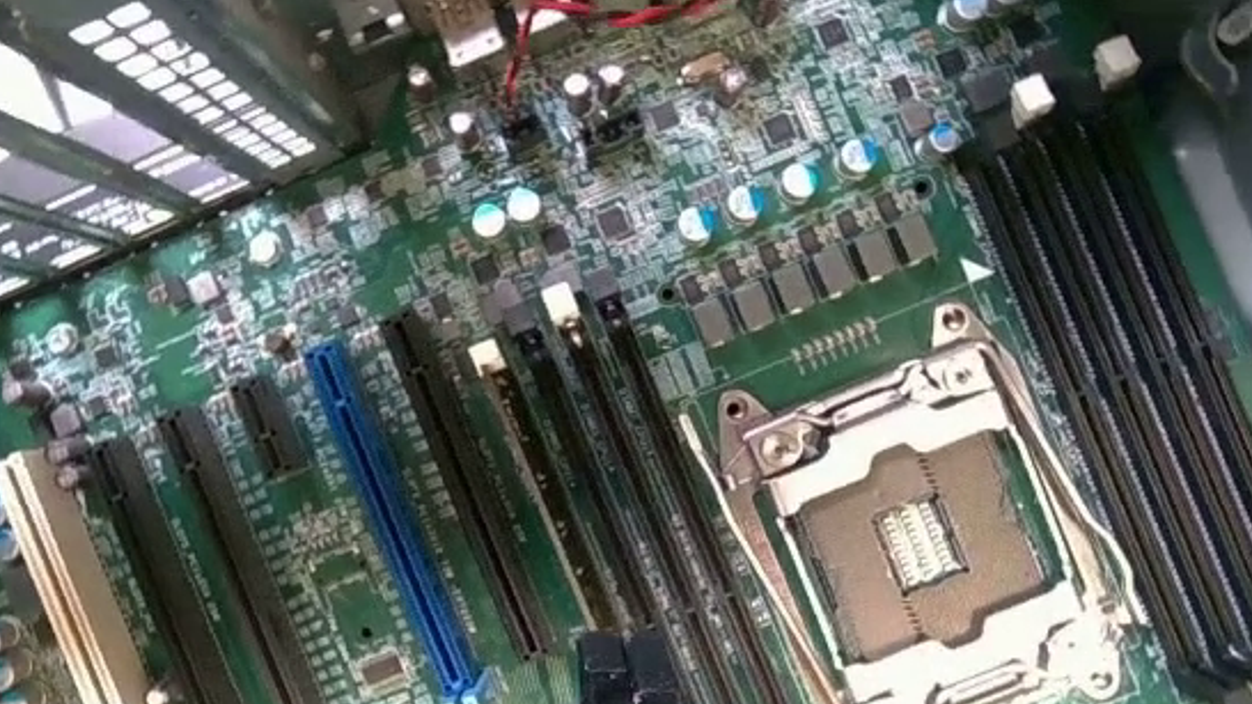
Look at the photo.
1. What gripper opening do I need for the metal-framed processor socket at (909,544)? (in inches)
2.6in
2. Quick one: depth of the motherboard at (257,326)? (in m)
0.228m
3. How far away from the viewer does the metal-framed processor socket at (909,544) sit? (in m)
0.217m
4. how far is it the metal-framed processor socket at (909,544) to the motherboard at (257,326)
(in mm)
169mm
